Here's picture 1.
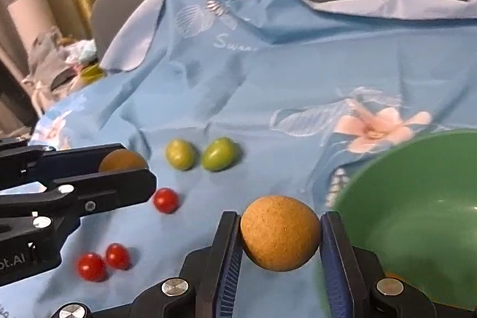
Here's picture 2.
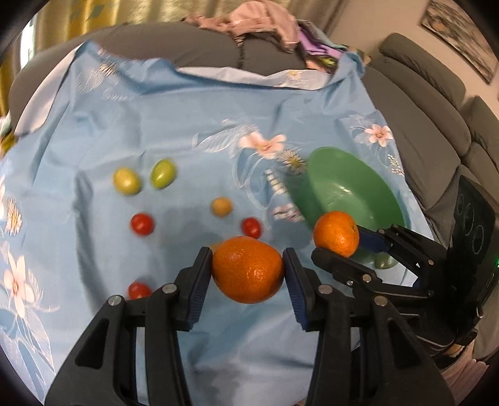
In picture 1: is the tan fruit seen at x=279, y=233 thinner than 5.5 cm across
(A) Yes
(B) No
A
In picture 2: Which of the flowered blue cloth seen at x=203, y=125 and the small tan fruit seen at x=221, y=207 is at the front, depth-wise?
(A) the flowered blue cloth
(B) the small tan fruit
B
